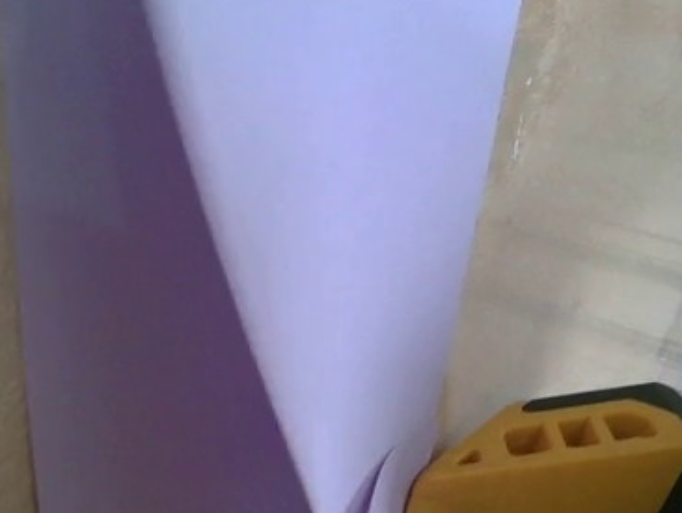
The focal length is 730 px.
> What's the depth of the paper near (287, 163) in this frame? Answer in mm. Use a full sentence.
From where the picture was taken, the paper near (287, 163) is about 90 mm away.
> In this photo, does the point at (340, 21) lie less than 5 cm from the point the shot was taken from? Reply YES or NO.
NO
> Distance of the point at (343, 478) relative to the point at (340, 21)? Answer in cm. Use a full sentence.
From the point at (340, 21) to the point at (343, 478) it is 7.4 cm.
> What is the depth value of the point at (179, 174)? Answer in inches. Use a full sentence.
The point at (179, 174) appears at a camera distance of 3.0 in.
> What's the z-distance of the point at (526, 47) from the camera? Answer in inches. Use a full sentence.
The point at (526, 47) lies at roughly 5.8 in from the camera.
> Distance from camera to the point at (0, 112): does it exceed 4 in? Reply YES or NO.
NO
